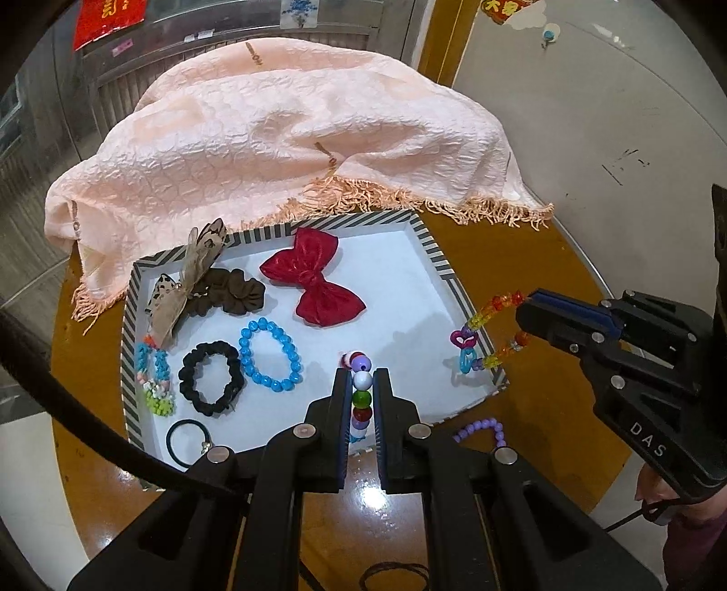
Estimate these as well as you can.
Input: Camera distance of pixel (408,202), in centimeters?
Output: approx. 37.5 centimeters
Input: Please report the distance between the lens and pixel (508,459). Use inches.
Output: approx. 2.4 inches
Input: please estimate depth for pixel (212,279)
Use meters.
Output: approx. 0.228 meters
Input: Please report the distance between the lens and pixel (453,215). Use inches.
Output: approx. 15.0 inches
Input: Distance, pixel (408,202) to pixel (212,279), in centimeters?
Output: approx. 27.9 centimeters
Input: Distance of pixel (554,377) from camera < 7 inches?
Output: no
